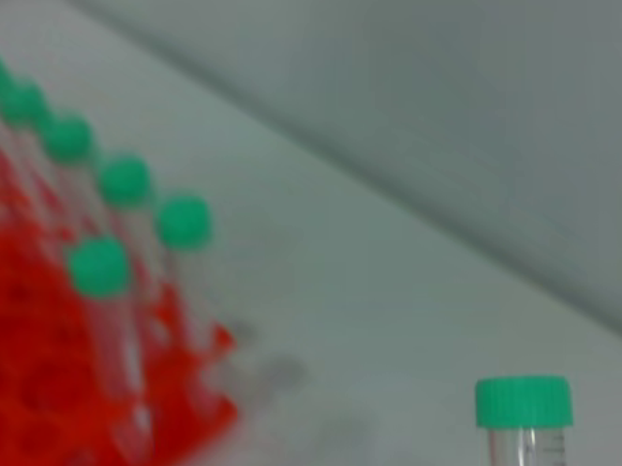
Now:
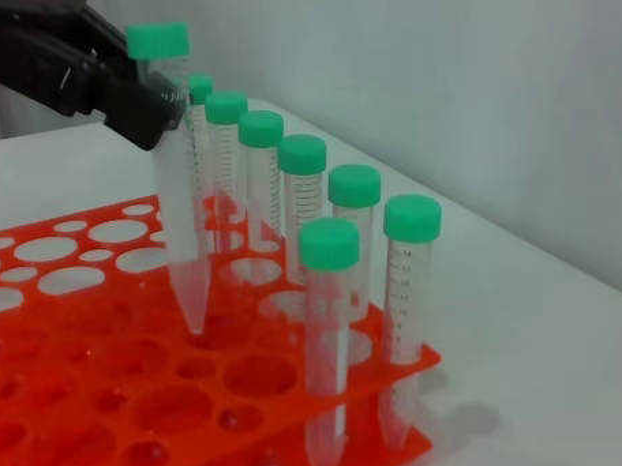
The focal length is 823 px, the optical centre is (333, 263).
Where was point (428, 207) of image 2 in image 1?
[196, 212]
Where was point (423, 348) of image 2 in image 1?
[217, 329]
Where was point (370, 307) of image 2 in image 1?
[162, 286]
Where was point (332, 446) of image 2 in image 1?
[140, 438]
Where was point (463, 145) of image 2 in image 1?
[260, 68]
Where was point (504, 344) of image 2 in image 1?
[308, 283]
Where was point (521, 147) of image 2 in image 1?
[315, 73]
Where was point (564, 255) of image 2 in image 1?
[365, 177]
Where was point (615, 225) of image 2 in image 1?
[407, 150]
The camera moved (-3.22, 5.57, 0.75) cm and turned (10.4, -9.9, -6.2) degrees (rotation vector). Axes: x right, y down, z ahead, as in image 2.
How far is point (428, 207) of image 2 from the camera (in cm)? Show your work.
Same point in image 1: (196, 212)
Lens distortion: small
With the camera's turn undone = (196, 212) rotated by (-10.4, 9.9, 6.2) degrees = (337, 355)
Parallax in y = 355 - 207 = 148 px
Pixels from centre = 355 - 263 = 92 px
Depth = (focal length × move down - pixels from centre × move ahead) / parallax = (823 × 5.57 - 92 × 0.75) / 148 = (4584.11 - 69) / 148 = 4515.11 / 148 = 30.5 cm
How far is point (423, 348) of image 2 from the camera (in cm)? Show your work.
Same point in image 1: (217, 329)
Lens distortion: small
With the camera's turn undone = (217, 329) rotated by (-10.4, 9.9, 6.2) degrees = (344, 476)
Parallax in y = 476 - 348 = 128 px
Pixels from centre = 476 - 263 = 213 px
Depth = (focal length × move down - pixels from centre × move ahead) / parallax = (823 × 5.57 - 213 × 0.75) / 128 = (4584.11 - 159.75) / 128 = 4424.36 / 128 = 34.6 cm
